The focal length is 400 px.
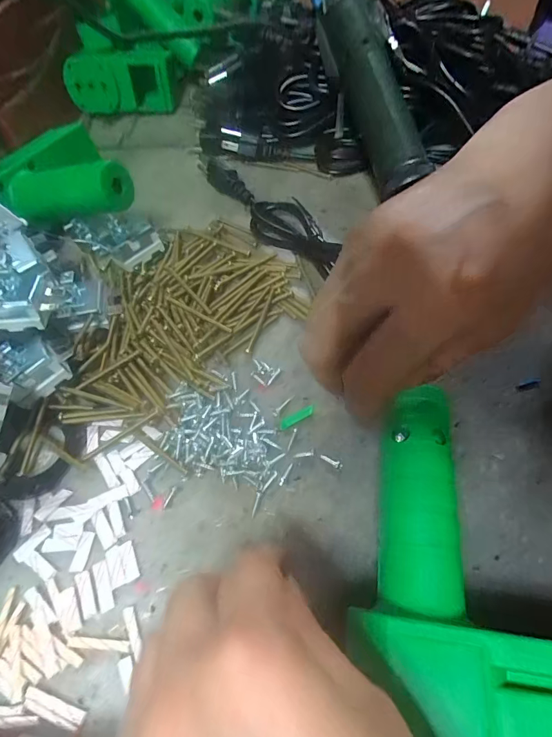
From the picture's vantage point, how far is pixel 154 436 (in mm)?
250

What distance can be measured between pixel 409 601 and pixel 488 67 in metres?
0.443

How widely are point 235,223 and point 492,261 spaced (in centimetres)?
27.1

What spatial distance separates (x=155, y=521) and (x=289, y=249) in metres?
0.220

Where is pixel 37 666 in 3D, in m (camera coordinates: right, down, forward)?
(-0.111, 0.139, 0.189)

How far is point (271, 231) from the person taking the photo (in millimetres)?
335

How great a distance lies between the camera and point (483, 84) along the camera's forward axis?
14.95 inches

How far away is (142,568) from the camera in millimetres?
211

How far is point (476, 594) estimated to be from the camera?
0.631 feet

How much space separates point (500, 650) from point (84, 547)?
196mm

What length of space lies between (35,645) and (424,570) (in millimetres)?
185

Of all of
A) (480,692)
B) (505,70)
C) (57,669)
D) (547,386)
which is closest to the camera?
(480,692)

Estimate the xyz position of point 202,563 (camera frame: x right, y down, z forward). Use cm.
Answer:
(-3.8, 10.1, 21.0)

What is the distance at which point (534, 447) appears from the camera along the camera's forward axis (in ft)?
0.758

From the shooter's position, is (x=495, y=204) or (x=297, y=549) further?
(x=297, y=549)

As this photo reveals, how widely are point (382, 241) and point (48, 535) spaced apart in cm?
22.6

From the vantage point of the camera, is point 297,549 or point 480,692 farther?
point 297,549

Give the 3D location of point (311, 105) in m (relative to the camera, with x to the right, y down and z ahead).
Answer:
(0.035, -0.254, 0.391)

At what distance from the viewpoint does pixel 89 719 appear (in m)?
0.177

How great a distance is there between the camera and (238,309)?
11.69 inches

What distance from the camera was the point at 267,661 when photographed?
0.093 metres

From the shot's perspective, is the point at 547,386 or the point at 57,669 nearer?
the point at 57,669

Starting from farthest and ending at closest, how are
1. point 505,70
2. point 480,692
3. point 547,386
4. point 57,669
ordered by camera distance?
point 505,70
point 547,386
point 57,669
point 480,692
